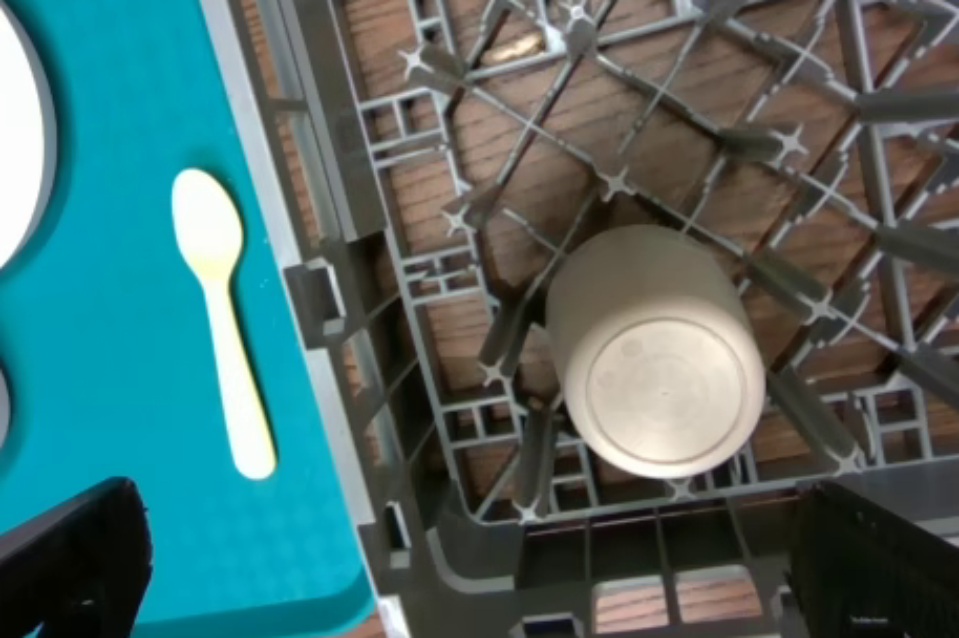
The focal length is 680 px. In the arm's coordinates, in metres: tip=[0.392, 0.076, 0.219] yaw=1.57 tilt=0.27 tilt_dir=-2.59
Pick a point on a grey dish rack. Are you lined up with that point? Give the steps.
Grey dish rack: pixel (496, 561)
Spot straight below the gripper: (540, 249)
Error right in the image ≈ -0.014 m
Error up in the image ≈ -0.132 m
Image right, in the arm's axes = (cos(yaw), sin(yaw)) = (cos(1.57), sin(1.57)) = (0.001, 1.000)
Image up, in the arm's axes = (-sin(yaw), cos(yaw)) = (-1.000, 0.001)
Move = error right × image right + error up × image up = -0.014 × (0.001, 1.000) + (-0.132) × (-1.000, 0.001) = (0.132, -0.014) m
Target = tip + move = (0.392, 0.076) + (0.132, -0.014) = (0.524, 0.062) m
Distance to move = √(0.132² + (-0.014)²) = 0.133 m
Lined up (within 0.02 m)? 0.133 ≥ 0.02, so no
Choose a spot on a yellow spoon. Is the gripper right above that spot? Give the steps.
Yellow spoon: pixel (210, 236)
Spot straight below the gripper: (540, 249)
Error right in the image ≈ -0.157 m
Error up in the image ≈ 0.002 m
Image right, in the arm's axes = (cos(yaw), sin(yaw)) = (cos(1.57), sin(1.57)) = (0.001, 1.000)
Image up, in the arm's axes = (-sin(yaw), cos(yaw)) = (-1.000, 0.001)
Move = error right × image right + error up × image up = -0.157 × (0.001, 1.000) + 0.002 × (-1.000, 0.001) = (-0.002, -0.157) m
Target = tip + move = (0.392, 0.076) + (-0.002, -0.157) = (0.390, -0.081) m
Distance to move = √((-0.002)² + (-0.157)²) = 0.157 m
Lined up (within 0.02 m)? 0.157 ≥ 0.02, so no
